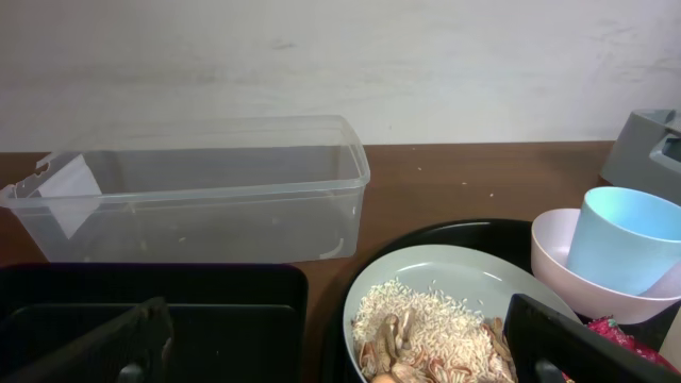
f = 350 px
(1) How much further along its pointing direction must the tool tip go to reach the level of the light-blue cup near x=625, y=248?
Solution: 15.0 centimetres
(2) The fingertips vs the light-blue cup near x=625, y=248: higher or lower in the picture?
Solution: lower
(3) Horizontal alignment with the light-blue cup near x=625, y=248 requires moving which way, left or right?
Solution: right
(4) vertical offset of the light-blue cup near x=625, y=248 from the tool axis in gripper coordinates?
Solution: down 8.4 centimetres
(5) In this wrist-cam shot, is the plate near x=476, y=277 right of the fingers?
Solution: yep
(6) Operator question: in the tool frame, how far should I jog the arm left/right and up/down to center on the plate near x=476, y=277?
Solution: right 13.1 centimetres / down 14.8 centimetres
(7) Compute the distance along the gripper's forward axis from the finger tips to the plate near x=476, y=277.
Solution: 19.3 centimetres
